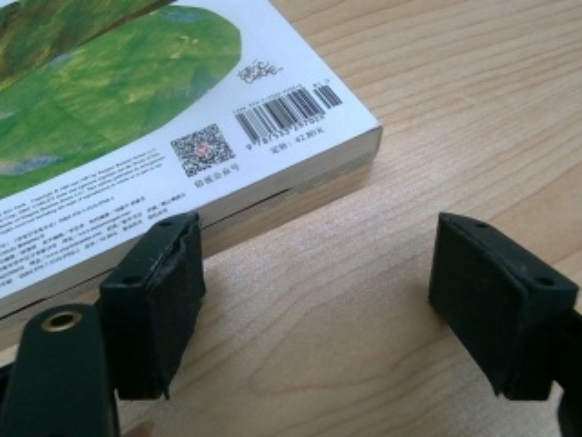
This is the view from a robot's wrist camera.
Along the camera's viewing axis, the spot at pixel (253, 101) is 11.8 cm out.
The spot at pixel (204, 306) sits 10.2 cm from the camera.
In camera coordinates, the spot at pixel (166, 412) has a depth of 8.9 cm.
The spot at pixel (330, 19) sits 16.7 cm from the camera.
The camera is separated from the spot at pixel (240, 259) by 11.0 cm.
The depth of the spot at pixel (362, 419) is 9.0 cm.
